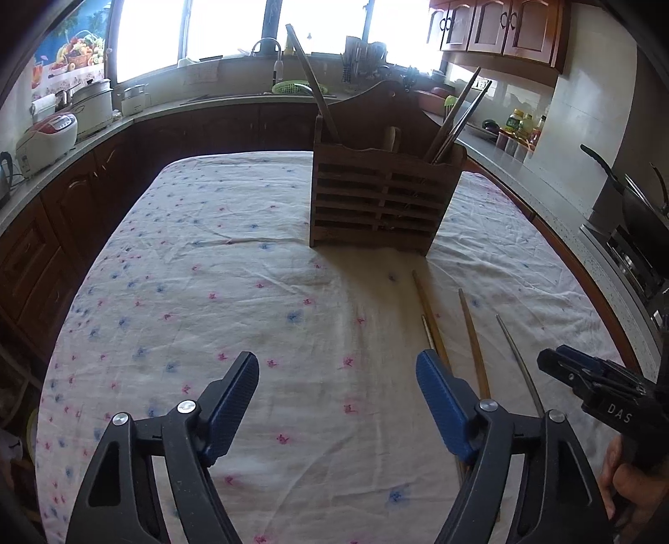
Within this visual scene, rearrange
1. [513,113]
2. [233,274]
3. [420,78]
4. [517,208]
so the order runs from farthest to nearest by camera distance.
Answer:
[420,78] → [513,113] → [517,208] → [233,274]

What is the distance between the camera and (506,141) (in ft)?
2.66

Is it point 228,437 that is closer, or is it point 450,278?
point 228,437

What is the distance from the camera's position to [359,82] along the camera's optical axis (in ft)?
3.85

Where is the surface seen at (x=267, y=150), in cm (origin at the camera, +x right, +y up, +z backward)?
(-35.4, 68.0, -111.9)

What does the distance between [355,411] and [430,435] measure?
0.06 metres

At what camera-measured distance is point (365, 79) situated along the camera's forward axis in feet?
3.79

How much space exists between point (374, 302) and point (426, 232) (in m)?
0.11

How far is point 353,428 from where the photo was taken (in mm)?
156

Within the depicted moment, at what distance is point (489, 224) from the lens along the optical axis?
0.39 meters

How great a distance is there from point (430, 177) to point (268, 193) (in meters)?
0.23

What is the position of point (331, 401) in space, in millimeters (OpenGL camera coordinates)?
(-5, -80, -169)

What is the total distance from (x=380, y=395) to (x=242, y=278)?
6.34 inches

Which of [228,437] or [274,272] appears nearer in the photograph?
[228,437]

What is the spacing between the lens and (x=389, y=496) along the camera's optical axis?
124 mm

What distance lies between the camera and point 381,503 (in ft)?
0.39

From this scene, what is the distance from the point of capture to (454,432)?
0.07 meters

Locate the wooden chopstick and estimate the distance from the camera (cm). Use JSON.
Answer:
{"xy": [429, 312], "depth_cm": 23.5}
